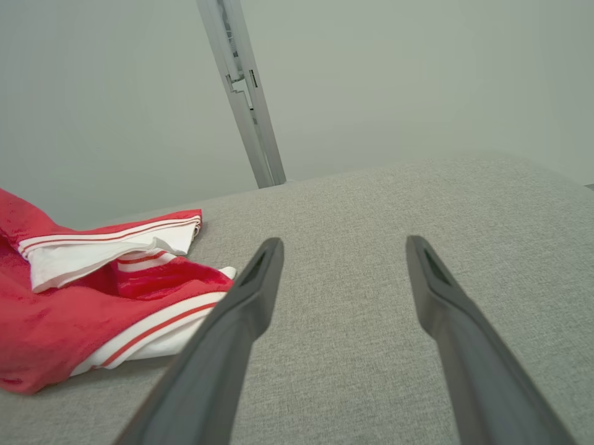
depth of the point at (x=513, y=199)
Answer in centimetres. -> I'd estimate 31.1 cm.
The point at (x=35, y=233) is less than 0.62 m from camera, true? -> Yes
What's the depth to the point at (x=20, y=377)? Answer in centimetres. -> Close to 22.0 cm.
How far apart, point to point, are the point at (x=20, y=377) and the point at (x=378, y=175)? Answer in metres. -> About 0.418 m, straight-line.
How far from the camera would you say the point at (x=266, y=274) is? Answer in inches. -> I'd estimate 3.6 in.
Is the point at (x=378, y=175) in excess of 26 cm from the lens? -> Yes
